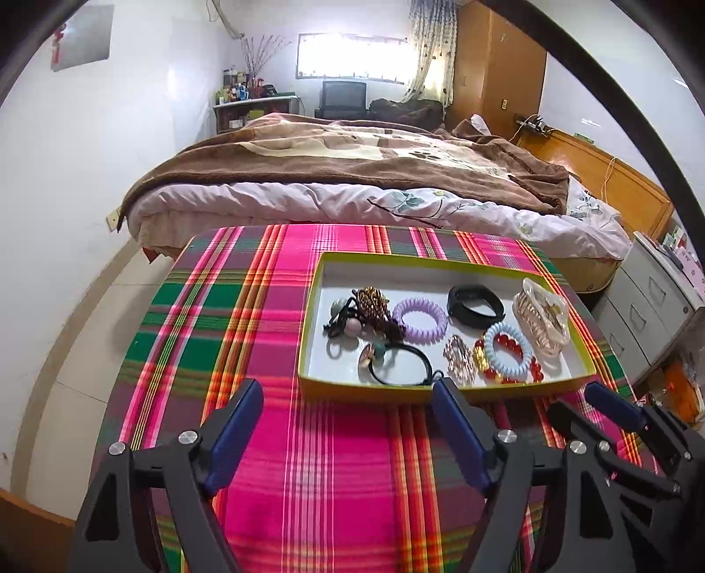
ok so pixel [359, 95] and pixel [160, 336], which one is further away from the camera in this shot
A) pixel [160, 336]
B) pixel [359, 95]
B) pixel [359, 95]
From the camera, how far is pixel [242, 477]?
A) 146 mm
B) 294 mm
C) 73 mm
A) 146 mm
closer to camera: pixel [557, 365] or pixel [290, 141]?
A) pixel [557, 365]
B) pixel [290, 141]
A) pixel [557, 365]
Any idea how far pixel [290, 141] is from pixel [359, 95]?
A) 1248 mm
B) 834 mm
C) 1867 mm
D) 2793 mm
C) 1867 mm
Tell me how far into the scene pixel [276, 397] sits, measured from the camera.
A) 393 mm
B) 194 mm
B) 194 mm
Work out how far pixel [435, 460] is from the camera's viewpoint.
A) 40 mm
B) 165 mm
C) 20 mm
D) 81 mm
B) 165 mm
